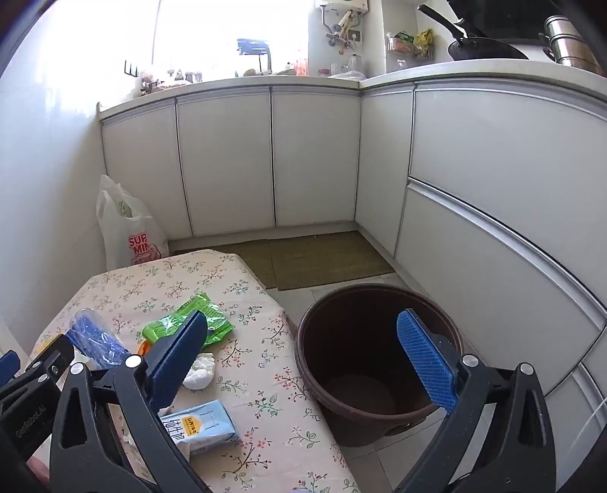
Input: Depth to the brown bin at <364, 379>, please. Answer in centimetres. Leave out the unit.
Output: 50.5
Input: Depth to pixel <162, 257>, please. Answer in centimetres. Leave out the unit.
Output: 91.7
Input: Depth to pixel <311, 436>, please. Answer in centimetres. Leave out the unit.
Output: 20.8
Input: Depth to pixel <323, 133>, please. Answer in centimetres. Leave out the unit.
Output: 94.4
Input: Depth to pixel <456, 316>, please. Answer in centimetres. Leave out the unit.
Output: 53.7
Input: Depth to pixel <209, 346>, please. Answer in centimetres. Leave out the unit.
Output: 32.6
